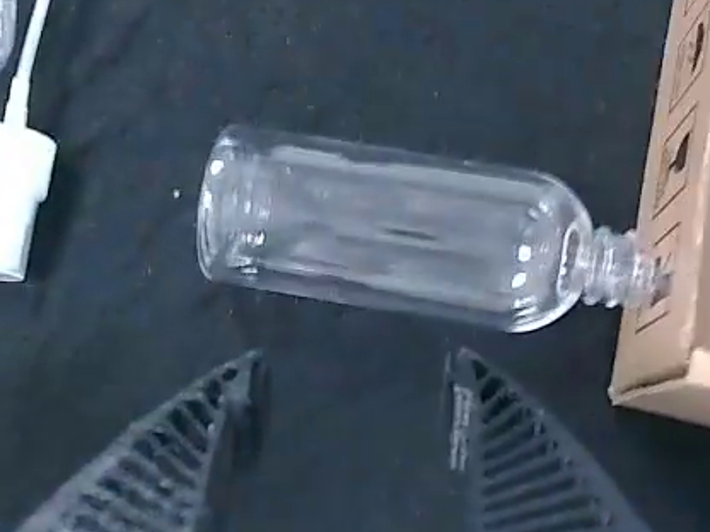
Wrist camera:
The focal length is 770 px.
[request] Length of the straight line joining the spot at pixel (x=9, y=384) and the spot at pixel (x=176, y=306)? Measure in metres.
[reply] 0.052
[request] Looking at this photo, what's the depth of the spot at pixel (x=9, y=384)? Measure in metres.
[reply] 0.224
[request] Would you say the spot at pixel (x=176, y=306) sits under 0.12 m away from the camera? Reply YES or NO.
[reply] NO.
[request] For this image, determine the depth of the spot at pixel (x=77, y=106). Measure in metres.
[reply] 0.245
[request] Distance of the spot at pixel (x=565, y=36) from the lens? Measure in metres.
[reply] 0.239
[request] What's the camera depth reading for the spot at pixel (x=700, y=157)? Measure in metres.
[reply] 0.179
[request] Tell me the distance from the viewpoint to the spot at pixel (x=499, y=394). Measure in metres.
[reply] 0.129
